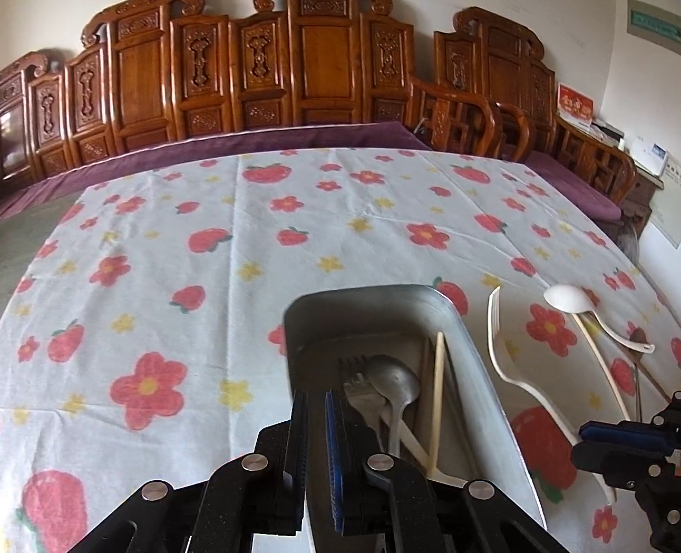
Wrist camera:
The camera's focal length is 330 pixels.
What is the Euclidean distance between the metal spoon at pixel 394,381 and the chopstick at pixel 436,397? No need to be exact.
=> approximately 35mm
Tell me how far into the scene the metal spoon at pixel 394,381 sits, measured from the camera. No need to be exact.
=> approximately 226mm
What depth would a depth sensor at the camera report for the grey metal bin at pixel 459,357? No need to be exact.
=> approximately 212mm
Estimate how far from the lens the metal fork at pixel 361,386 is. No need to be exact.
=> approximately 219mm
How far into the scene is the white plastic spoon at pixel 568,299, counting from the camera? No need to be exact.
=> approximately 296mm
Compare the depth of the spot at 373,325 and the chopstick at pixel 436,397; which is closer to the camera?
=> the chopstick at pixel 436,397
